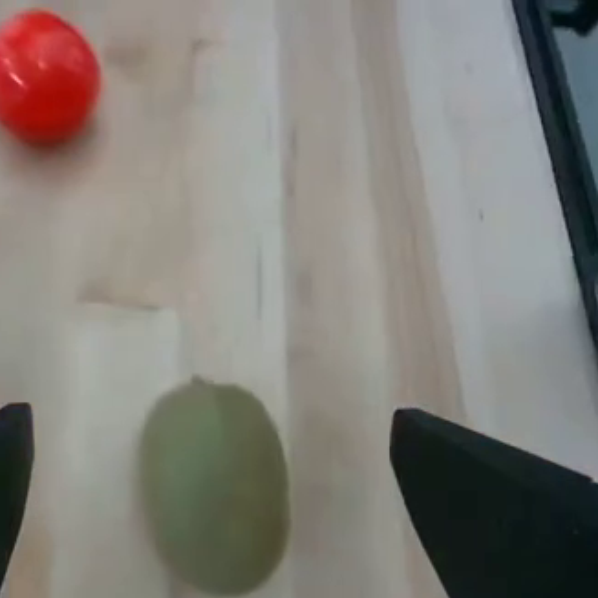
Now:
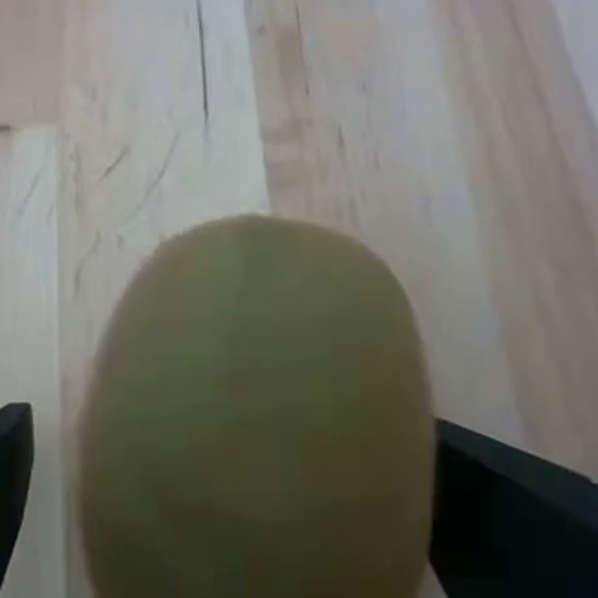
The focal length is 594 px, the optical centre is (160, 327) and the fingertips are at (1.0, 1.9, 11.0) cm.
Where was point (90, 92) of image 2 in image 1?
[200, 296]
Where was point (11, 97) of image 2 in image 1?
[157, 292]
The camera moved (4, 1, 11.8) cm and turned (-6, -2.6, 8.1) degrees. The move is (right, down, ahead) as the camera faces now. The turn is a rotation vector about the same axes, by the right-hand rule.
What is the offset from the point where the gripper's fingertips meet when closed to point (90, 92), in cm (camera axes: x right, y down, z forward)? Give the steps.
Match in image 1: (200, 296)
Lens distortion: small
Without the rotation = (200, 296) rotated by (6, 2.6, -8.1) degrees = (218, 226)
Parallax in y = 226 − 92 = 134 px
Pixels from centre = 226 − 327 = -101 px
Depth = (focal length × move down − pixels from centre × move ahead) ÷ parallax = (594 × 1 − (-101) × 11.8) ÷ 134 = (594 − (-1191.8)) ÷ 134 = 1785.8 ÷ 134 = 13.3 cm
Right of the camera = (x − centre x) × depth ÷ focal length = (90 − 160) × 13.3 ÷ 594 = -1.6 cm
Down from the camera = (y − centre y) × depth ÷ focal length = (92 − 327) × 13.3 ÷ 594 = -5.3 cm
Offset = (right, down, depth) − fingertips = (-1.6, -5.3, 13.3) − (1.0, 1.9, 11.0) = (-2.6, -7.2, 2.3) cm
Between the fingers? no
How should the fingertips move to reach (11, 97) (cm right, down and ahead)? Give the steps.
Match in image 1: (157, 292)
Lens distortion: small
Without the rotation = (157, 292) rotated by (6, 2.6, -8.1) degrees = (175, 228)
Parallax in x = 175 − 11 = 164 px
Pixels from centre = 175 − 160 = 15 px
Depth = (focal length × move right − pixels from centre × move ahead) ÷ parallax = (594 × 4 − 15 × 11.8) ÷ 164 = (2376 − 177) ÷ 164 = 2199 ÷ 164 = 13.4 cm
Right of the camera = (x − centre x) × depth ÷ focal length = (11 − 160) × 13.4 ÷ 594 = -3.4 cm
Down from the camera = (y − centre y) × depth ÷ focal length = (97 − 327) × 13.4 ÷ 594 = -5.2 cm
Offset = (right, down, depth) − fingertips = (-3.4, -5.2, 13.4) − (1.0, 1.9, 11.0) = (-4.4, -7.1, 2.4) cm
Between the fingers? no
